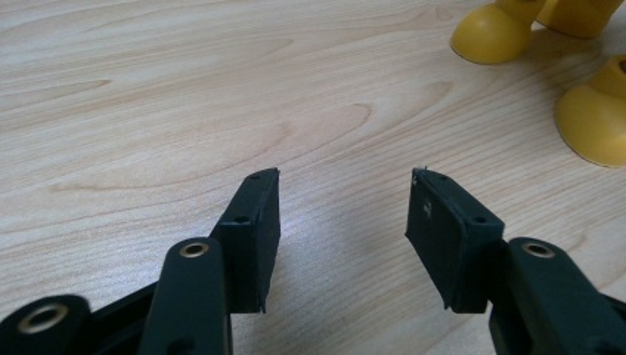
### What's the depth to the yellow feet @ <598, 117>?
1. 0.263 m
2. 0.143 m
2.

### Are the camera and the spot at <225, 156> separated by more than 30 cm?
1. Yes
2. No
2.

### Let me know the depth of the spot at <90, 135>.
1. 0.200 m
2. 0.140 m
2.

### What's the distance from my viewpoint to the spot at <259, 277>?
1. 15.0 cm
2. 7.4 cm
2.

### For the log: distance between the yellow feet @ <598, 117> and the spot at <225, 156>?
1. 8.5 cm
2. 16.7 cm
2.

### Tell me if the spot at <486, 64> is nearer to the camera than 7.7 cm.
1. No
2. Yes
1.

